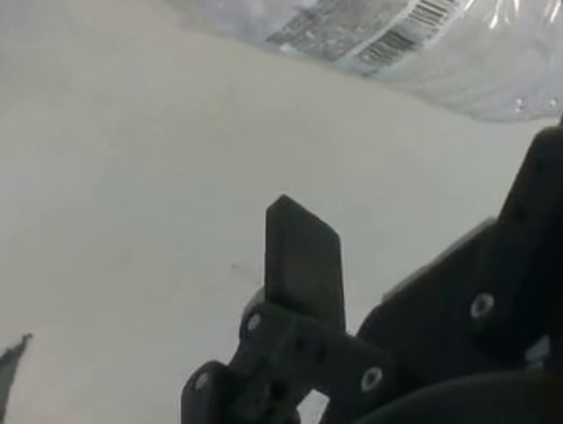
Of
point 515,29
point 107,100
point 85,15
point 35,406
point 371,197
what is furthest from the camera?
point 35,406

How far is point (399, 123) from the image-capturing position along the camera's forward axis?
1.429 feet

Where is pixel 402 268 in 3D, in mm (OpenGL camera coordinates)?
(72, -34, -596)

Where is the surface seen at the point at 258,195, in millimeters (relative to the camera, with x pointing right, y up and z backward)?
(-10, 7, -443)

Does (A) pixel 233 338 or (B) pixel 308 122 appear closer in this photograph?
(B) pixel 308 122

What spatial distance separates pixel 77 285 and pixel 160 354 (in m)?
0.128

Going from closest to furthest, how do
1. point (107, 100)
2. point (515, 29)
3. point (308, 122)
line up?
point (515, 29)
point (107, 100)
point (308, 122)

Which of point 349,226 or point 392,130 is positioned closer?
point 392,130

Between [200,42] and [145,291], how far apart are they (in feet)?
0.601

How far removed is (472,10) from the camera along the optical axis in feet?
0.835

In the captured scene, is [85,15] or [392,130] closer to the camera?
[85,15]

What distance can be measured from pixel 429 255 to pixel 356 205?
0.384 ft

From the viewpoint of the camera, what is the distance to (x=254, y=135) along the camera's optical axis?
39.7 centimetres

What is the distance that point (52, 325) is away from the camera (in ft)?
1.558

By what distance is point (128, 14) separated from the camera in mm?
306

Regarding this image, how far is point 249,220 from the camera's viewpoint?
0.461 meters

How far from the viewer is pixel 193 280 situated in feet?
1.624

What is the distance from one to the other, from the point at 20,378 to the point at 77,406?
0.078 m

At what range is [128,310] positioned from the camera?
0.494m

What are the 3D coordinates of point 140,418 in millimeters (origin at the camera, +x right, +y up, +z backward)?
(-91, -133, -652)

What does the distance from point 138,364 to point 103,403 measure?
0.051m

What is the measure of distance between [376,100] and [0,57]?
16.2 cm

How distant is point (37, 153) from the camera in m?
0.351
